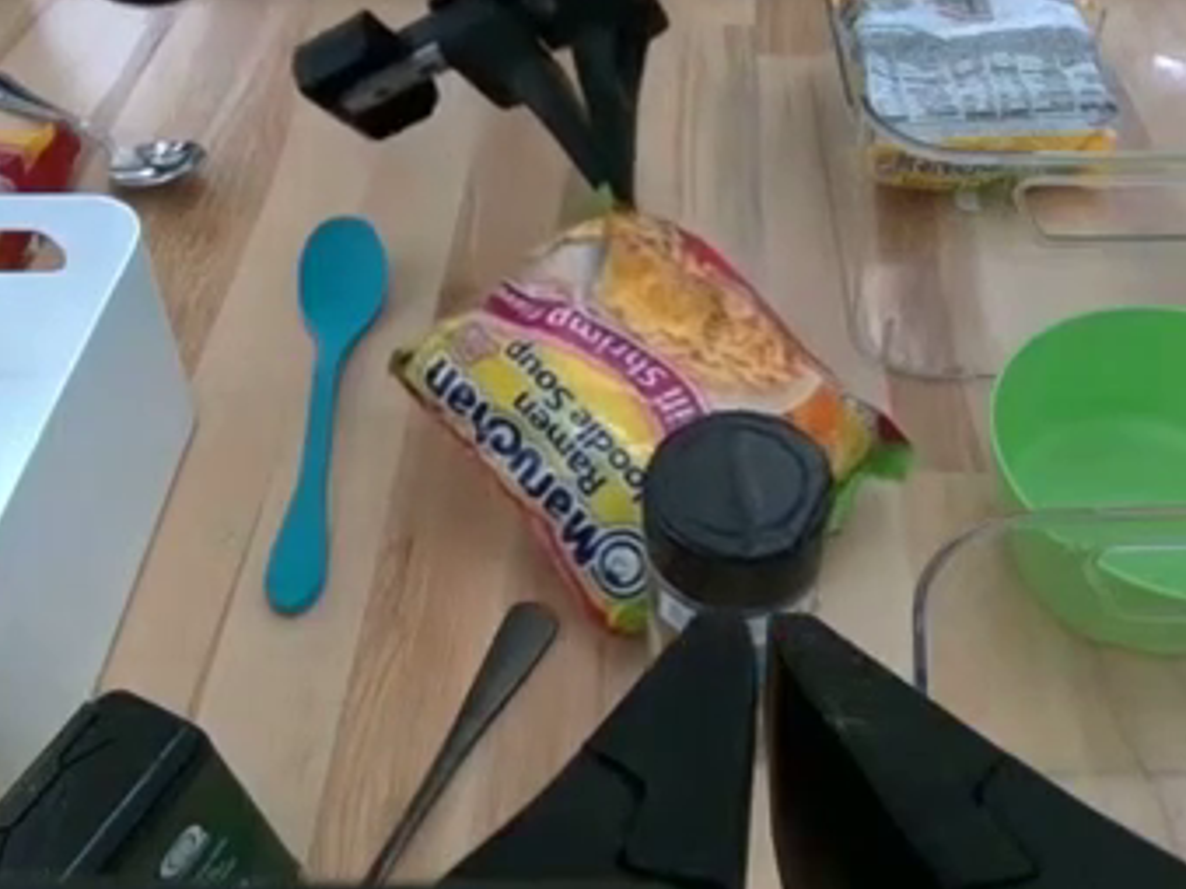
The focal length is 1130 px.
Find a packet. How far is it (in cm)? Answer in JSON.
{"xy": [627, 337], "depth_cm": 36.8}
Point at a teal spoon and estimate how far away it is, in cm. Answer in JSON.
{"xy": [341, 267], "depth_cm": 45.4}
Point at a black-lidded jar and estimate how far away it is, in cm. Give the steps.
Pixel: (736, 498)
Edge pixels: (645, 532), (823, 532)
Size in the image = 823 - 645 = 178 px
Real size ≈ 3.9 cm
Depth = focal length · real size / size in the image = 1130 · 3.9 / 178 = 24.8 cm
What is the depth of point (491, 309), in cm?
38.4
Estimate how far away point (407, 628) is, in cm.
35.9
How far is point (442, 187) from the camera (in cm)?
50.7
